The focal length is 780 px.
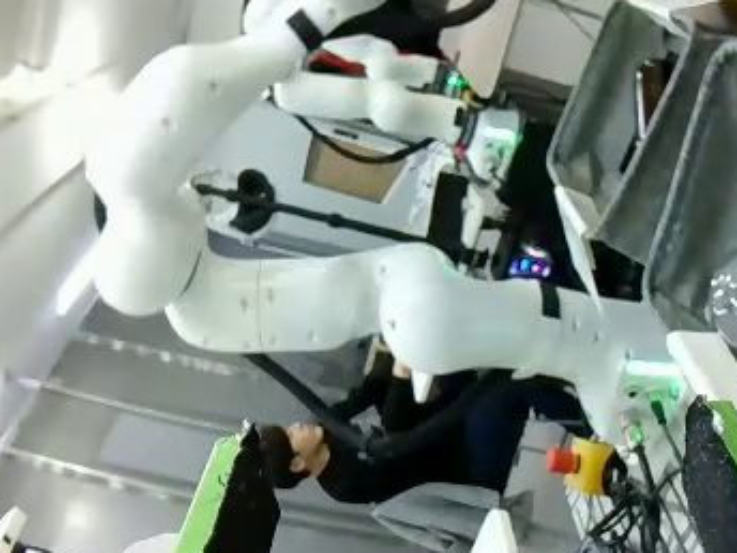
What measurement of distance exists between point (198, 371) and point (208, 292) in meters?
3.854

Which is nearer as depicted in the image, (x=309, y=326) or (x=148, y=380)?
(x=309, y=326)

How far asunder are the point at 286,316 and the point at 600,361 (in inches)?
15.17

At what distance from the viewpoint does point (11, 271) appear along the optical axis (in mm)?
3673

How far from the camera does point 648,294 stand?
1.988ft

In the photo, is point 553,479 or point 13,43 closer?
point 553,479

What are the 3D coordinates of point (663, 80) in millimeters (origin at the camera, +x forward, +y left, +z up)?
(800, -321, 216)

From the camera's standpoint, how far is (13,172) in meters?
3.466

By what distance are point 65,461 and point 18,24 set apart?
211.8 cm

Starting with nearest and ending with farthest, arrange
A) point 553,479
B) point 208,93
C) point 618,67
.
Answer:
point 208,93 → point 618,67 → point 553,479

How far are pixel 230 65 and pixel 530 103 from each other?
1.442 meters

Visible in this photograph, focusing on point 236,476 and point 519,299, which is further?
point 519,299

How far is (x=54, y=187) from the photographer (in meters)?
3.976

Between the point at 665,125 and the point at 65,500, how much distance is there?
3614 mm

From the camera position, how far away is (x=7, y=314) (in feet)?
12.157

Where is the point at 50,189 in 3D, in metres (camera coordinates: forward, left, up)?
(3.911, 1.691, 0.445)

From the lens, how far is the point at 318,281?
88.3cm

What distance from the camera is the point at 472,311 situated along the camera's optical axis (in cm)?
89.4

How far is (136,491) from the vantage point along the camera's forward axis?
371.4 cm

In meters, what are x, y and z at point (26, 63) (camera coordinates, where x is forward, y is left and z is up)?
(3.324, 1.605, 0.968)

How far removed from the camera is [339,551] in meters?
3.679

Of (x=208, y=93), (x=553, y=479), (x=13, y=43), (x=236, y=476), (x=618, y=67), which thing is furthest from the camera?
(x=13, y=43)

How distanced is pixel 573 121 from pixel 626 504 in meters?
0.492
